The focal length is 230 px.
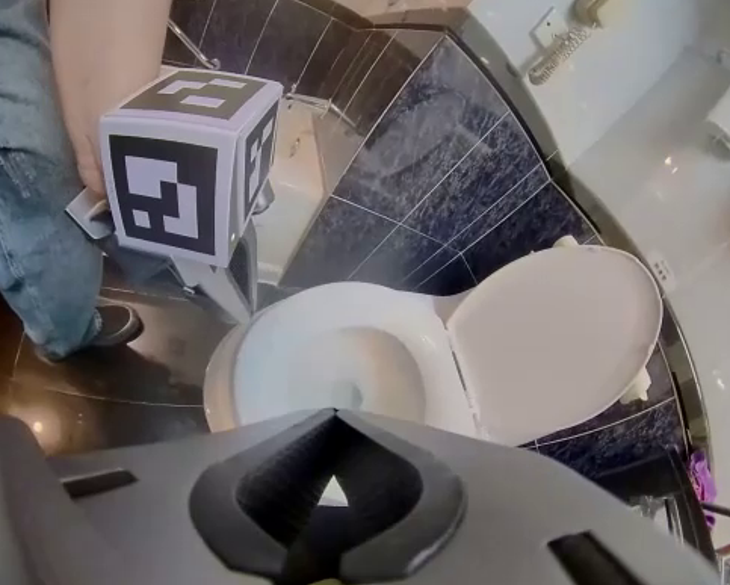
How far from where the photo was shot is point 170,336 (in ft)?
1.659

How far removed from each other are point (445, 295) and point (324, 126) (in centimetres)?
76.6

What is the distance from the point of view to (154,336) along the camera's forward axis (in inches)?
18.81

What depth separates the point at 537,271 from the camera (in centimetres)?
44.2

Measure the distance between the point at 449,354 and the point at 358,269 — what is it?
45.0 cm

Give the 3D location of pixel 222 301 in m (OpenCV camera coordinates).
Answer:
(-0.114, 0.007, 0.162)

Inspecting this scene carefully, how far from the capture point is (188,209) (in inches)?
3.04

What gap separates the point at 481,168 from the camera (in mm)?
534

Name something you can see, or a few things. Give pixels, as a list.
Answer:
- lid (555, 340)
- seat (253, 352)

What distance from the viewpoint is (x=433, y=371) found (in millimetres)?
465

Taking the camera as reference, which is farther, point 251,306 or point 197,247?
point 251,306

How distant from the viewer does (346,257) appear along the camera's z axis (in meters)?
0.745

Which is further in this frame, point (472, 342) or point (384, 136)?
point (472, 342)

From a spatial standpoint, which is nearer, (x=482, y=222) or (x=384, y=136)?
(x=384, y=136)

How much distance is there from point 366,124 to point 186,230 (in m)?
0.476

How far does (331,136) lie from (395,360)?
2.088 ft

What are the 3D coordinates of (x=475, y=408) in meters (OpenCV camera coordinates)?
(0.240, 0.245, 0.440)

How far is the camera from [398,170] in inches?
19.73
